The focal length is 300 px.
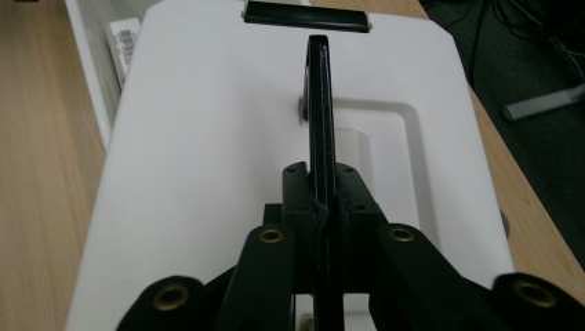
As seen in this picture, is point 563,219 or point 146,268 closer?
point 146,268

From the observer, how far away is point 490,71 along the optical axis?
1303mm

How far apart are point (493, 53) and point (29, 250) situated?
167.2cm

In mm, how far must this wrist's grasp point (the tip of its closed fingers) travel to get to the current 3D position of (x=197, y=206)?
76

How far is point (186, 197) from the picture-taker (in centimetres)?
15.9

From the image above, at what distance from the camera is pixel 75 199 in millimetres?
295

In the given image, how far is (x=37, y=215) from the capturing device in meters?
0.29

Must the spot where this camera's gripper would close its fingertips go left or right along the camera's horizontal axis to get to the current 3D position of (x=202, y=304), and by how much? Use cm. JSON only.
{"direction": "left", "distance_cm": 2.6}

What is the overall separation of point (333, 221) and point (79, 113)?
345 mm

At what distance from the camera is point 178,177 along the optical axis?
16.2cm

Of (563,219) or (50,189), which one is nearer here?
(50,189)

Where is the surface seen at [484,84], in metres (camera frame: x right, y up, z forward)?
(0.826, 0.344, 1.274)

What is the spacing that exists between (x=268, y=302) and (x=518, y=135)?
146.1cm

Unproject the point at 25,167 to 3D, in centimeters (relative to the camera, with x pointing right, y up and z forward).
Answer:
(-26.7, -0.2, 29.8)

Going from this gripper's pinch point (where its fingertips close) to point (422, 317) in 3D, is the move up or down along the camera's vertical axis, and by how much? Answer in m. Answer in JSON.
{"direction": "down", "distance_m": 0.019}

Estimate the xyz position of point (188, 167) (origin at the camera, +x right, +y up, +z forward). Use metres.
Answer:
(-0.057, -0.001, 0.165)

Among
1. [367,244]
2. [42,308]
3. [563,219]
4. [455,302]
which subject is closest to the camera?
[455,302]

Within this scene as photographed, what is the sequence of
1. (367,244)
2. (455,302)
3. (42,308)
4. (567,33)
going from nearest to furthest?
(455,302) → (367,244) → (42,308) → (567,33)

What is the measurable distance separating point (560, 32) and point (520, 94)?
396 millimetres

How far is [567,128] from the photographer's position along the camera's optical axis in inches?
48.49

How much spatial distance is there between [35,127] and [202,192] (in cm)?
27.1

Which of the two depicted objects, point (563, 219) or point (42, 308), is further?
point (563, 219)

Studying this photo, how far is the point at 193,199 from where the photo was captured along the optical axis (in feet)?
0.53

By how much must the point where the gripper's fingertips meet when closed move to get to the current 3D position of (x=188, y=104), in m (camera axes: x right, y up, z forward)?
(-0.070, 0.043, 0.065)

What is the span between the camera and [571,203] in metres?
1.12

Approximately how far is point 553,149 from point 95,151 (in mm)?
1528

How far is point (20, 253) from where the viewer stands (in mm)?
275
